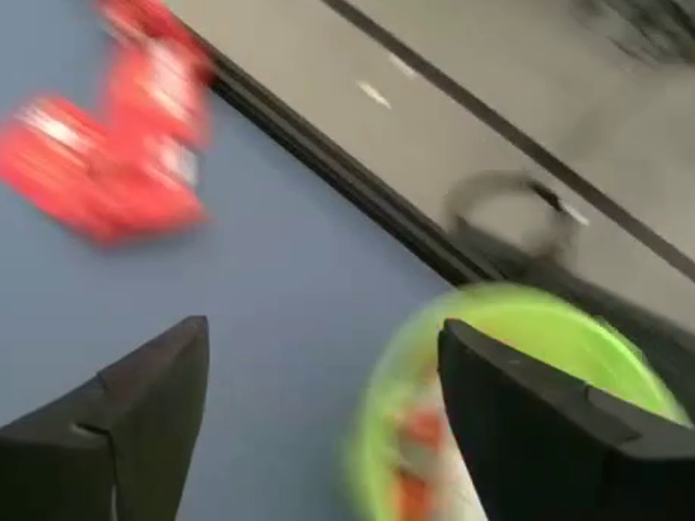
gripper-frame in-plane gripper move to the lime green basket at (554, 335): Right 0.12 metres / down 0.07 metres
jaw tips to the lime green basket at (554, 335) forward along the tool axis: 0.11 metres
